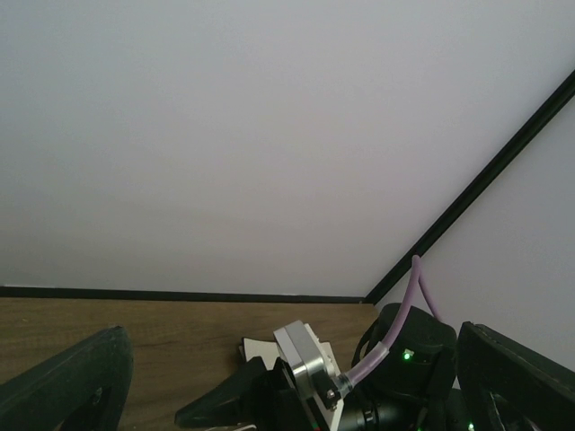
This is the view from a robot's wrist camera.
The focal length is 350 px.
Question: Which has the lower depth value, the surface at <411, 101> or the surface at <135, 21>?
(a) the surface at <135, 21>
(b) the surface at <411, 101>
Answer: a

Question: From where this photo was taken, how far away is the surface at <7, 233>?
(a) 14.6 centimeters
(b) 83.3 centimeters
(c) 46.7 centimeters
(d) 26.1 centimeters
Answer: c

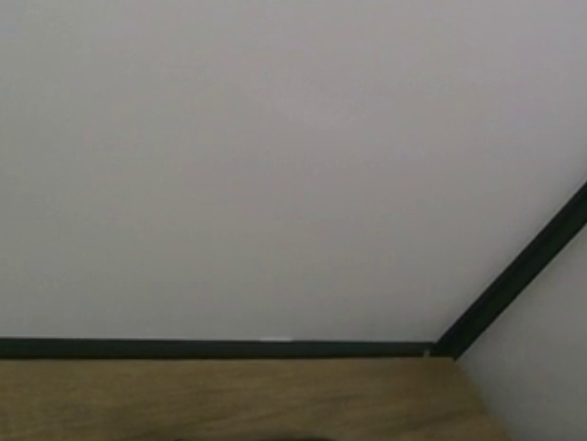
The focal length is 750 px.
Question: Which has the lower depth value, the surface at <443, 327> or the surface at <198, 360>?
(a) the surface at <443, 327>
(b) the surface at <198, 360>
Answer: b

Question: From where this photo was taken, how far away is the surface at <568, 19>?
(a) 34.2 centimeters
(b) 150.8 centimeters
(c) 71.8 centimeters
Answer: c

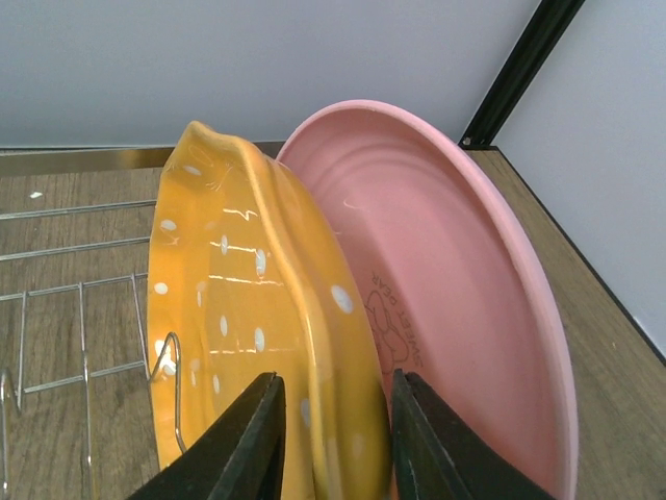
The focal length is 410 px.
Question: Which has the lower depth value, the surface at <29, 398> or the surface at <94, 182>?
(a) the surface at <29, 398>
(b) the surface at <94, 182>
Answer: a

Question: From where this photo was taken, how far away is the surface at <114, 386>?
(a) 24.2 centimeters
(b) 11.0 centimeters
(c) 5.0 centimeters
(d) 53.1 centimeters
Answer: a

